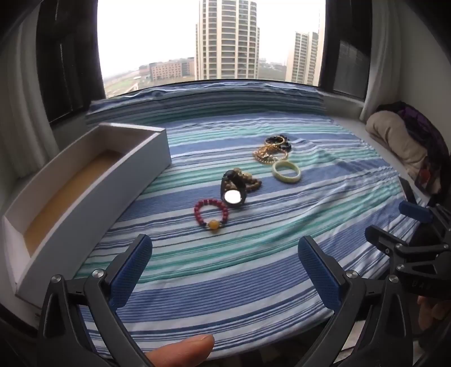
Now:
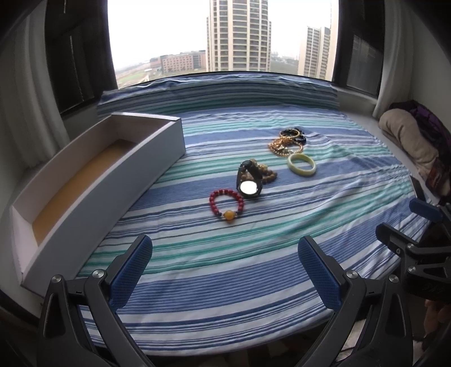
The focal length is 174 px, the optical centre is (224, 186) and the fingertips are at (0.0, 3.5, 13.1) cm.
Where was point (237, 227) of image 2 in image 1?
[222, 236]
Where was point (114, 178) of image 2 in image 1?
[101, 190]
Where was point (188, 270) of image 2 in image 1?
[175, 280]
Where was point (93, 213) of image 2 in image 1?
[82, 225]
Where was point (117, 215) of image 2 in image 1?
[106, 226]
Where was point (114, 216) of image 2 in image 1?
[103, 227]
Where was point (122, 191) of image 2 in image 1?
[110, 203]
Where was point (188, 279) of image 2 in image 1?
[175, 288]
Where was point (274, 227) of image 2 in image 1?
[259, 235]
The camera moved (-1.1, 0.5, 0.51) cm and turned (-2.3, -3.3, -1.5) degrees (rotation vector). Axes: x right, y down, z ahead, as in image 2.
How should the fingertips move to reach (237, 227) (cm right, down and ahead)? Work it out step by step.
Same point in image 1: (222, 236)
Lens distortion: small
Without the rotation = (222, 236) rotated by (2.3, 3.3, 1.5) degrees = (231, 229)
Shift in x = 231 - 237 = -6 px, too small to triangulate
Depth by eye ≈ 29.7 cm
Right of the camera = (x - centre x) · depth / focal length = (237 - 224) · 29.7 / 174 = 2.2 cm
Down from the camera = (y - centre y) · depth / focal length = (227 - 186) · 29.7 / 174 = 7.0 cm
Offset = (right, down, depth) - fingertips = (2.2, 7.0, 29.7) - (0.0, 3.5, 13.1) = (2.2, 3.5, 16.6) cm
Is that point where the fingertips would close? no
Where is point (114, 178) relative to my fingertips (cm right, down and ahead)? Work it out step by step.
Same point in image 1: (101, 190)
Lens distortion: too large to triangulate
Depth by eye ≈ 26.5 cm
Right of the camera ≈ -19.5 cm
Down from the camera ≈ -1.5 cm
Offset = (right, down, depth) - fingertips = (-19.5, -1.5, 26.5) - (0.0, 3.5, 13.1) = (-19.5, -5.0, 13.4) cm
Is that point where the fingertips would close? no
